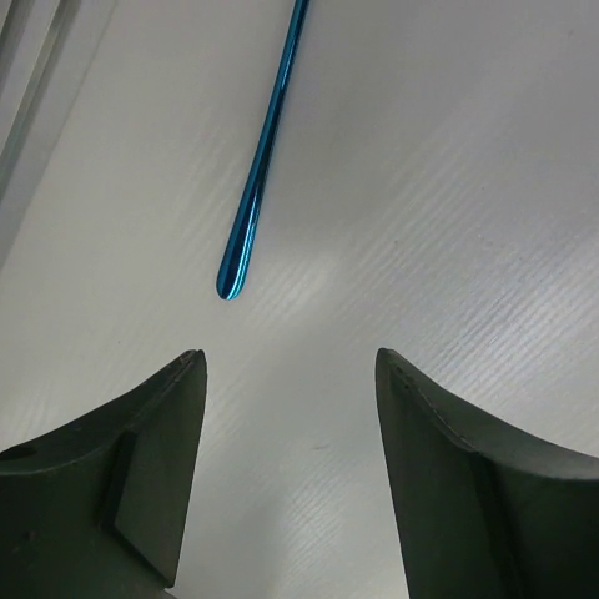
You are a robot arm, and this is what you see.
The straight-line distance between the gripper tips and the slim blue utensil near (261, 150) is 0.085 meters.
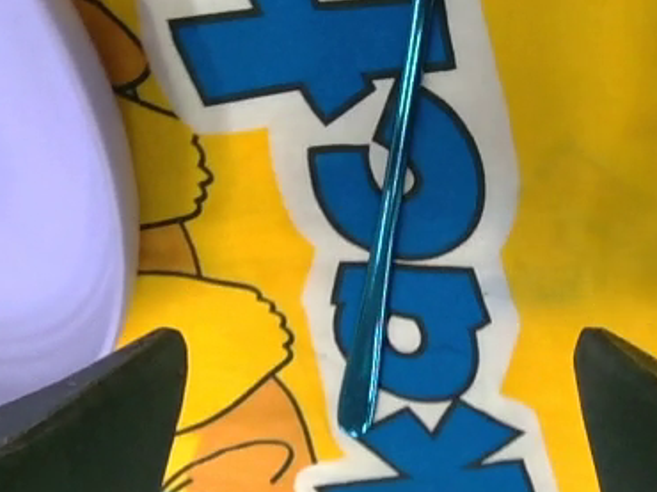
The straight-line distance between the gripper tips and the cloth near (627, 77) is 0.074 meters.
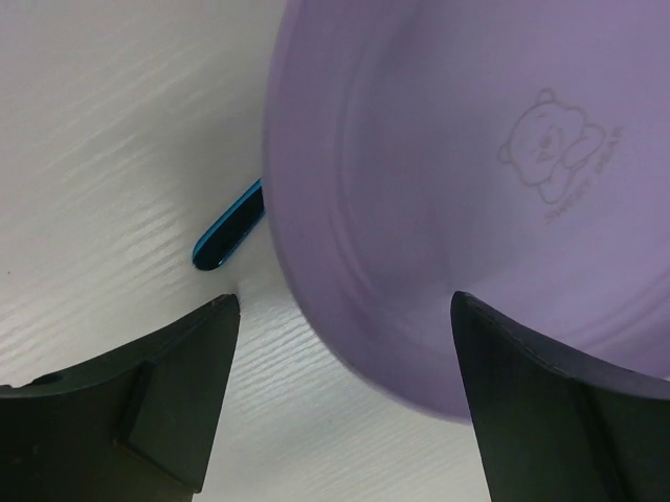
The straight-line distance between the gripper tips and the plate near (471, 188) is 0.063 meters.
